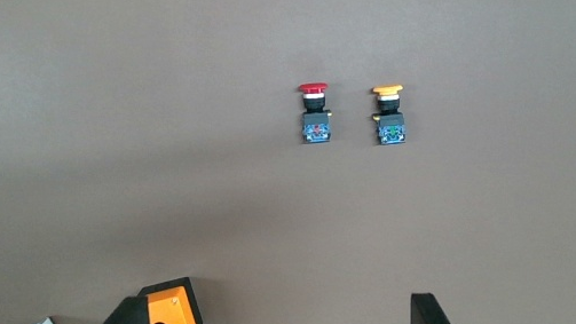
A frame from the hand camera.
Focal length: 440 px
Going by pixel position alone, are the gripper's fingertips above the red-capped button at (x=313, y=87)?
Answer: No
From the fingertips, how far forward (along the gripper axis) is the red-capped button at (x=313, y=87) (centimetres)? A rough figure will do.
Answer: Approx. 42 cm
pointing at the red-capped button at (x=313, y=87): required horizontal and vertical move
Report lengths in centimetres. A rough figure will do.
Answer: Right: 2 cm / up: 8 cm
